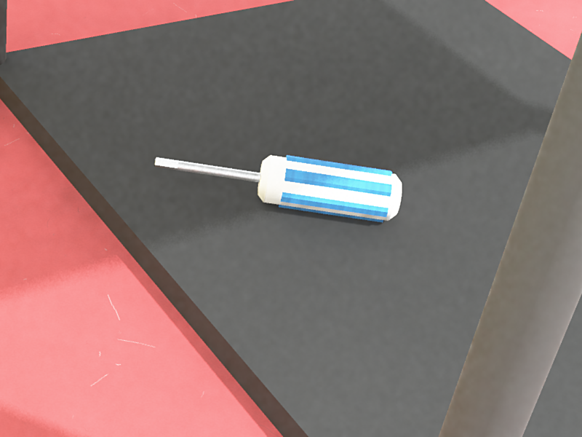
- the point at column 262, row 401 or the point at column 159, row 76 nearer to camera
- The point at column 262, row 401.
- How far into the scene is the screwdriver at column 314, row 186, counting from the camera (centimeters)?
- About 51 centimeters.
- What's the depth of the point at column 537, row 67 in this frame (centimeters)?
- About 67 centimeters.
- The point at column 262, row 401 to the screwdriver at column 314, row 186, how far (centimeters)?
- About 11 centimeters.
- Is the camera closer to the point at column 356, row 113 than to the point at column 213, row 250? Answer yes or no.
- No.
